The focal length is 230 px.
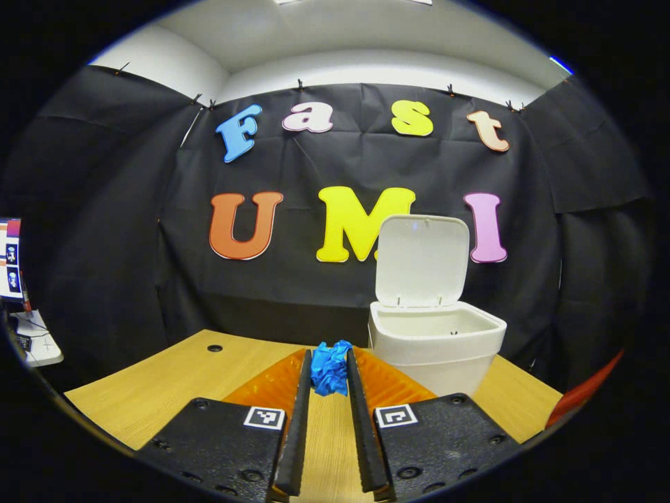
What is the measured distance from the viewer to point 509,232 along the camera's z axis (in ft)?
2.174

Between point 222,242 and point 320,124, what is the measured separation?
25.55 inches

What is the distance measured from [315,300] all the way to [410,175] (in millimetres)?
604

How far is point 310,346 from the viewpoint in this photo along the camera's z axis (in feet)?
2.323

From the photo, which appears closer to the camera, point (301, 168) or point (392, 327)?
point (392, 327)

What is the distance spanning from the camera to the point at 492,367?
0.451 meters

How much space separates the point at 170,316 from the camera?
67.5cm

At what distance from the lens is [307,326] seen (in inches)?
27.96

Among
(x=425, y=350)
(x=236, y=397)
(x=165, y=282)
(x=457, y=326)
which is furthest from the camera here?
(x=165, y=282)

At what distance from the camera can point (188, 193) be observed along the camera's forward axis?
0.713 m

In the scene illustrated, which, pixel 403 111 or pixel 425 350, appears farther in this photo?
pixel 403 111

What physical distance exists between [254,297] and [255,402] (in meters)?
0.685

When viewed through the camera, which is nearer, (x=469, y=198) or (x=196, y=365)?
(x=196, y=365)

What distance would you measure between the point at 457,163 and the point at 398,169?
253 millimetres

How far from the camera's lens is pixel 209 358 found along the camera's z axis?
498 mm

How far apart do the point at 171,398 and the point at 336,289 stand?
60.8 cm

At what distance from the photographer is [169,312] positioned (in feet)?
2.211

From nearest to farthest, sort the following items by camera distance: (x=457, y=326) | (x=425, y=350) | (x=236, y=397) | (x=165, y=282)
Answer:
1. (x=236, y=397)
2. (x=425, y=350)
3. (x=457, y=326)
4. (x=165, y=282)

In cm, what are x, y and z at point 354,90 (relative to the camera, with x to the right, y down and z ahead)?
(9.5, -84.3, 77.0)

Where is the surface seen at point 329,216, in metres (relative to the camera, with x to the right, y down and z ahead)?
(-0.020, -0.136, 0.745)

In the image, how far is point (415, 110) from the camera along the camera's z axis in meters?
0.742

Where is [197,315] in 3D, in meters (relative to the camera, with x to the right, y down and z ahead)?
(-0.528, 0.274, 0.704)

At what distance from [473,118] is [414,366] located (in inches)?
43.96
